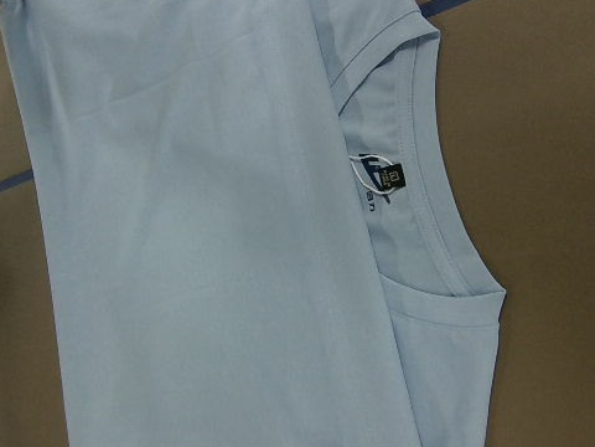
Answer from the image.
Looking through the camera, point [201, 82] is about 43.6 cm away.
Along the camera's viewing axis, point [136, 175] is 46.1 cm out.
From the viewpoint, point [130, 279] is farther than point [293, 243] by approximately 6.9 cm.
